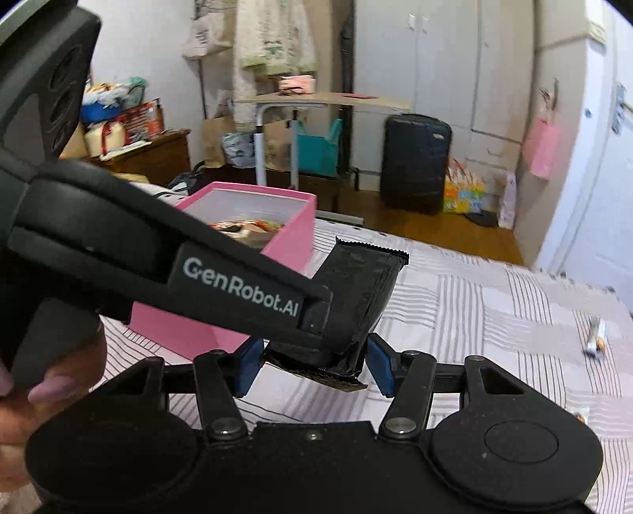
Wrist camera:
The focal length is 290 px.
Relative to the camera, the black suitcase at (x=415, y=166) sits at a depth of 1.42 m.
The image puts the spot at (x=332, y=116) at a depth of 1.65 m.
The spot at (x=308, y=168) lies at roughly 1.46 m from the camera.
